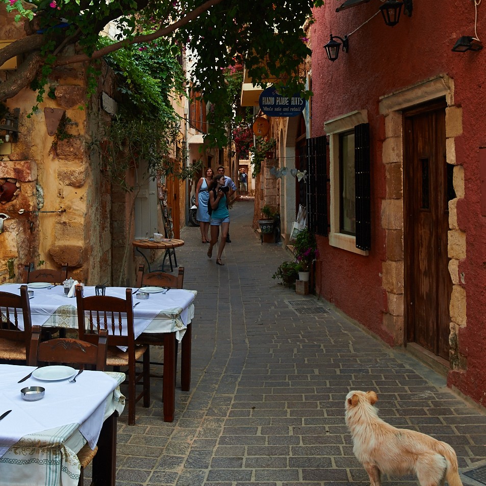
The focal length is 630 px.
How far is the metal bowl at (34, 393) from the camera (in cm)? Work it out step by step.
Opposite edges: (20, 393), (44, 391)
Actual size ≈ 10.2 cm
Size in the image = √((44 − 20)² + (393 − 391)²) = 24 px
Distance from the camera = focal length × actual size ÷ size in the image = 630 × 10.2 ÷ 24 = 267.8 cm
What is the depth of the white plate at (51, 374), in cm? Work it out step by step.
Opposite edges: (31, 373), (77, 373)
Actual size ≈ 21.6 cm
Size in the image = 77 − 31 = 46 px
Distance from the camera = focal length × actual size ÷ size in the image = 630 × 21.6 ÷ 46 = 295.8 cm
